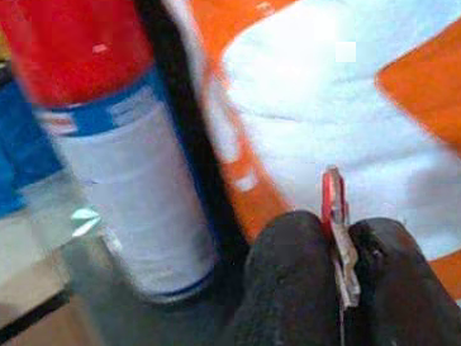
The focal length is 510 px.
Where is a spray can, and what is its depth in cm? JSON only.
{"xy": [60, 4], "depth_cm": 20.6}
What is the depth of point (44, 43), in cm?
21.2
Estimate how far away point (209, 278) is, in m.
0.320
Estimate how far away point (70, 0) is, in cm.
20.7
